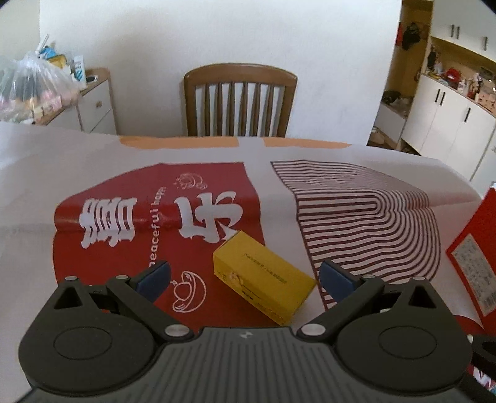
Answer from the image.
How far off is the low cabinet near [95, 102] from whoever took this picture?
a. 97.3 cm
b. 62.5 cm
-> b
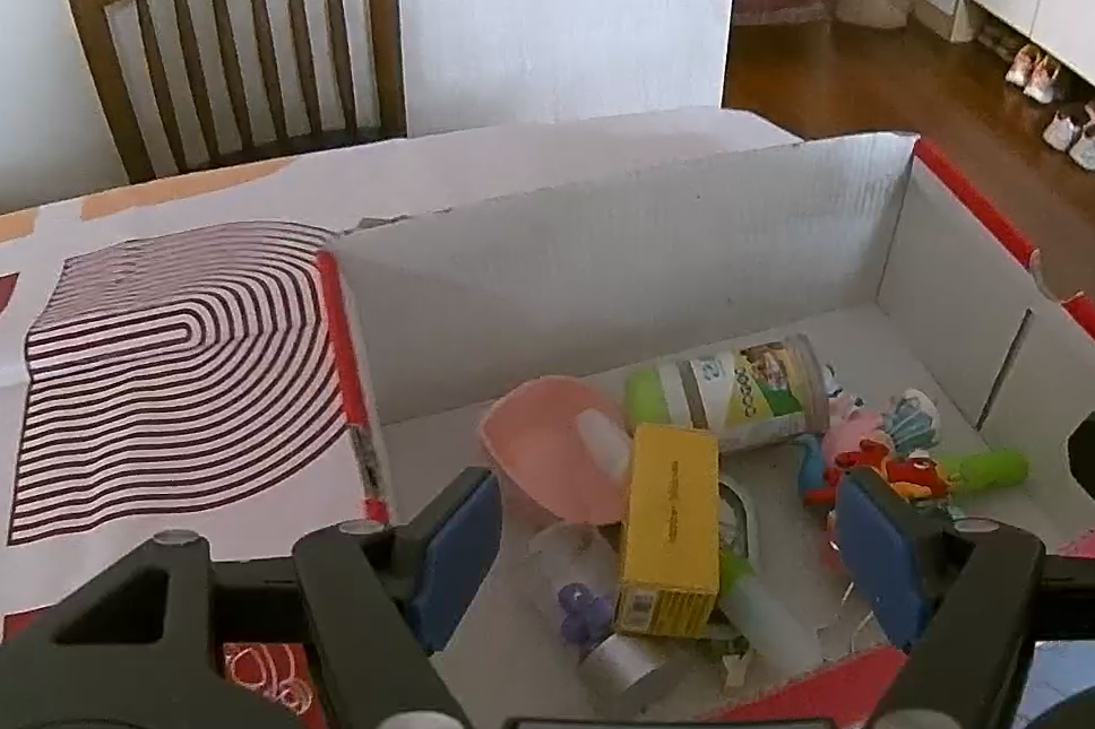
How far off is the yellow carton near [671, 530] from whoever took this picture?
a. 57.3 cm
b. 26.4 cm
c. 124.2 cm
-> b
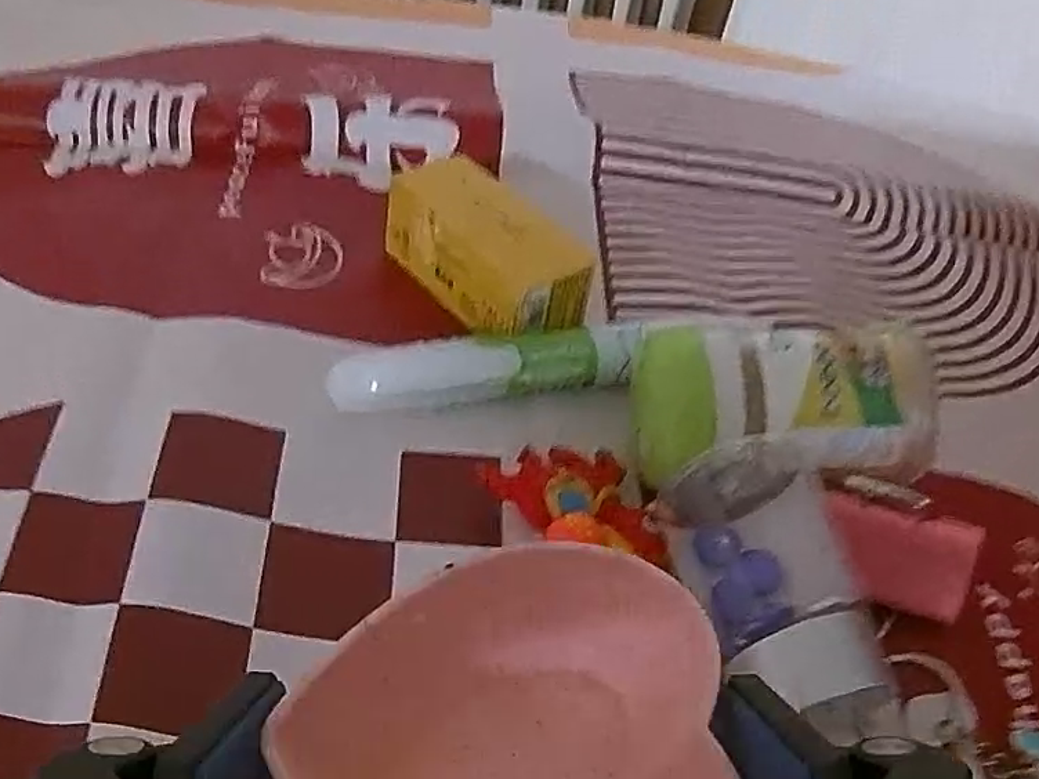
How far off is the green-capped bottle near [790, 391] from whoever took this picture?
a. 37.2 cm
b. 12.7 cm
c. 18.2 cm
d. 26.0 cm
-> d
